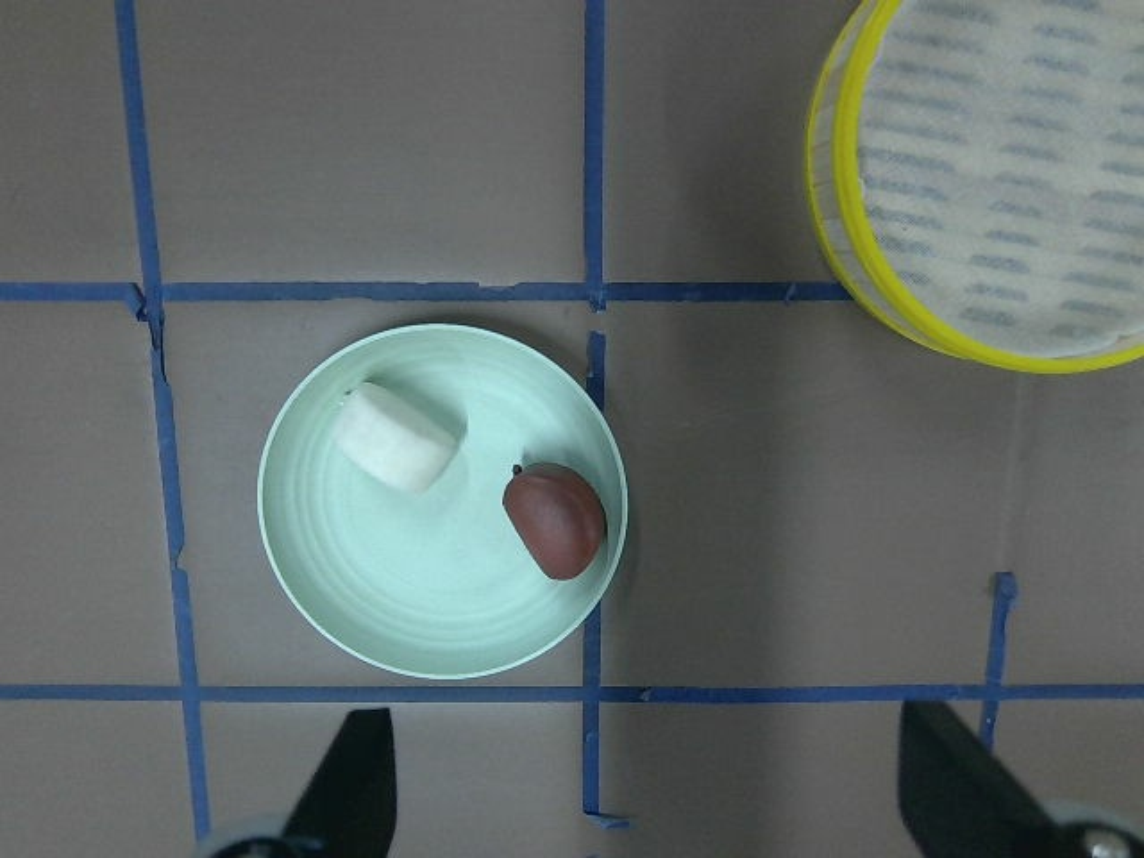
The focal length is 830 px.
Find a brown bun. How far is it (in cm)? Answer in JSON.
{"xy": [556, 519], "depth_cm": 43.4}
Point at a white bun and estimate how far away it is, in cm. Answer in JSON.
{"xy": [403, 438], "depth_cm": 43.1}
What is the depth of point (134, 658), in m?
0.50
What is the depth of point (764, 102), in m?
0.44
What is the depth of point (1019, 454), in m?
0.47
